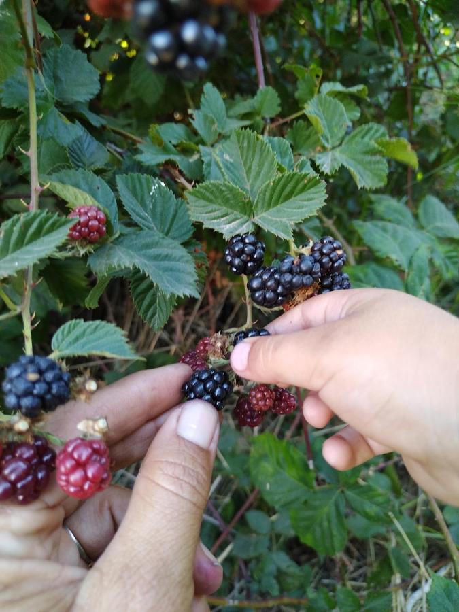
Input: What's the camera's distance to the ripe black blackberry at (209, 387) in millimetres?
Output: 242 mm
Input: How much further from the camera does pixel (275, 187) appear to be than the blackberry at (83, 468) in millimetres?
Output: 48 mm
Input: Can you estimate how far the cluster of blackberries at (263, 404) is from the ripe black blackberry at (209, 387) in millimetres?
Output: 22 mm
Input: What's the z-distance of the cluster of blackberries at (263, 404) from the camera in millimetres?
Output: 247 mm
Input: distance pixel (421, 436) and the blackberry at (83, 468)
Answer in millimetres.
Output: 105 mm
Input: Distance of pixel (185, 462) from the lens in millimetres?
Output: 224 mm
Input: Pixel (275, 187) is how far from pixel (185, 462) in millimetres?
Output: 103 mm
